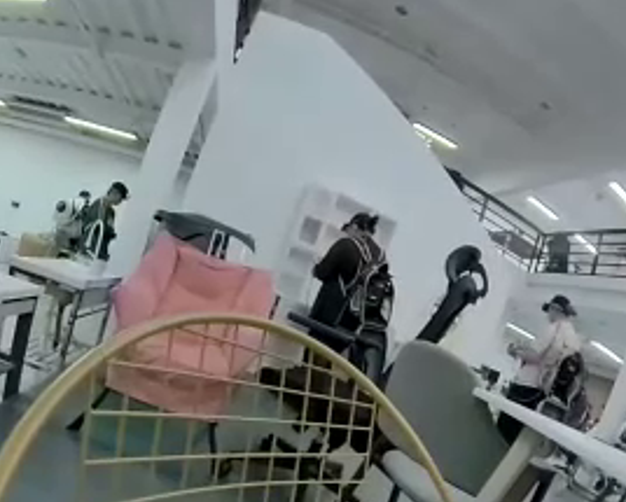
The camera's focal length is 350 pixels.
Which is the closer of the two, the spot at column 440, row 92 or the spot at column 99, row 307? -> spot at column 99, row 307
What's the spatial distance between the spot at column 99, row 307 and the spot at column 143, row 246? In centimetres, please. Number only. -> 66
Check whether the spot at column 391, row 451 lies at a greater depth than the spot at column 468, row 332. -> Nope
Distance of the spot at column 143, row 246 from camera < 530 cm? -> Yep
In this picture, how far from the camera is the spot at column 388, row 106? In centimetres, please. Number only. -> 413
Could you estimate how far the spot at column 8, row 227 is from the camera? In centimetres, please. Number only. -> 455
